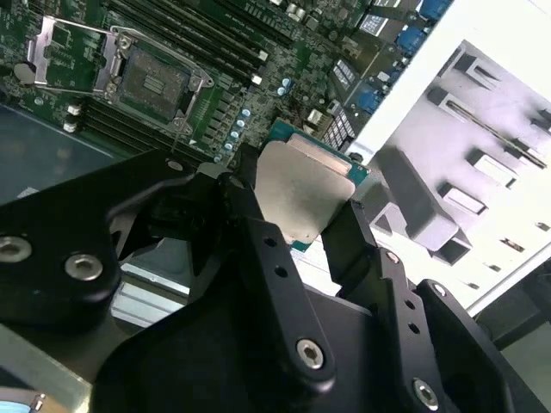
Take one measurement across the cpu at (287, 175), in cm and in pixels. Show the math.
True size ≈ 4.2 cm
Endpoints: (260, 154), (335, 212)
Size in pixels = √((335 − 260)² + (212 − 154)²) = 95 px
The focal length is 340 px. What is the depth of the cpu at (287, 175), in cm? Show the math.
Depth = focal length × true size / size in pixels = 340 × 4.2 / 95 = 15.0 cm
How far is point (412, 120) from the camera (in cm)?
35.8
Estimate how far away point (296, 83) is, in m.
0.331
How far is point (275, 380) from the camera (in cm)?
5.8
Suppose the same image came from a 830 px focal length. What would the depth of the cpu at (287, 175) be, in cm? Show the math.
Depth = focal length × true size / size in pixels = 830 × 4.2 / 95 = 36.7 cm
